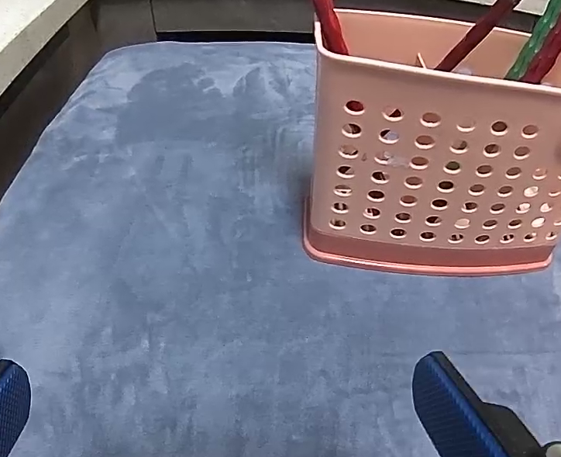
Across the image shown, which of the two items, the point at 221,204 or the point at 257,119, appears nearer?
the point at 221,204

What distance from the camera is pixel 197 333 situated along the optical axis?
0.275m

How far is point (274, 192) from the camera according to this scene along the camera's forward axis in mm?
353

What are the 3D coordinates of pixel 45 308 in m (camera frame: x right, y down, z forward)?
(-0.152, 0.053, 0.281)

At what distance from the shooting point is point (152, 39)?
0.681m

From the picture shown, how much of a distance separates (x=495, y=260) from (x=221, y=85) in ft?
0.974

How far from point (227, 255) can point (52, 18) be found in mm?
410

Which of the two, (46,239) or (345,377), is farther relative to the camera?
(46,239)

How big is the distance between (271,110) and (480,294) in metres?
0.239

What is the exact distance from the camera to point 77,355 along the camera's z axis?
0.261m

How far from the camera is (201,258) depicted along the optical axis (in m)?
0.311

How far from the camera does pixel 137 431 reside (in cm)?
23.4

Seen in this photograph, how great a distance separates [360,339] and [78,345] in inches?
6.70

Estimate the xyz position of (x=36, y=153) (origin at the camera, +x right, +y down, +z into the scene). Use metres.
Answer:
(-0.218, -0.068, 0.384)

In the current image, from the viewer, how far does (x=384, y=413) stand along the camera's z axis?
0.805 feet

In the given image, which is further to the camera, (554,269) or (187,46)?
(187,46)

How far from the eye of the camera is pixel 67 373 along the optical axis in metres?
0.253

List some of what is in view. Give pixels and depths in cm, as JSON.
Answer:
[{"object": "blue cloth-covered table", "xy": [186, 275], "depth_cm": 30.3}, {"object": "pink perforated utensil holder", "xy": [449, 167], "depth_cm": 24.4}]
